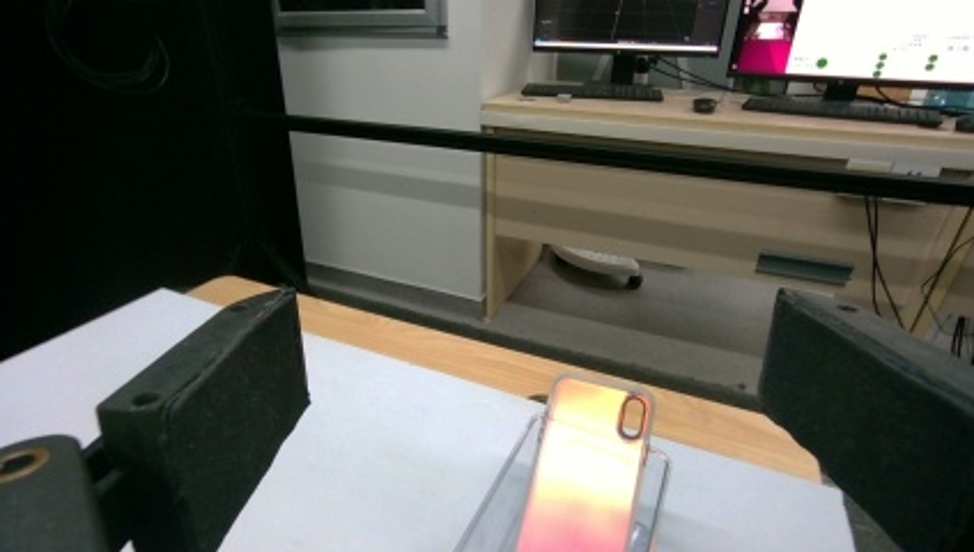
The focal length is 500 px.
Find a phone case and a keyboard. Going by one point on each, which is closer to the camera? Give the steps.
Phone case: at (593, 449), depth ≈ 34.7 cm
Keyboard: at (837, 109), depth ≈ 131.7 cm
Compare the depths: 34.7 < 131.7
Closer: phone case
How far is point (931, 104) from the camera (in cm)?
133.5
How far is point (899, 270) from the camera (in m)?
1.22
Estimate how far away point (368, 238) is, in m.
1.85
